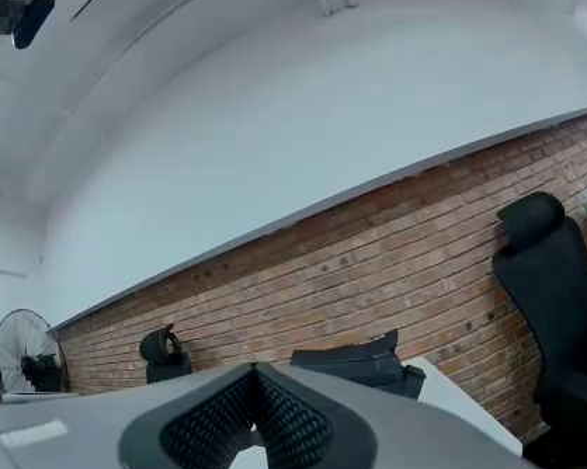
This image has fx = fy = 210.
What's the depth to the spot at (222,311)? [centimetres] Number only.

92.8

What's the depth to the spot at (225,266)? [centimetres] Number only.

99.2

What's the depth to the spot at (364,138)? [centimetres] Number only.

83.9

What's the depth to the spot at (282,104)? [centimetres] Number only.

100.7

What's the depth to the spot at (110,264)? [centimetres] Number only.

106.2

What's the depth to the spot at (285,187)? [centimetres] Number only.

86.7

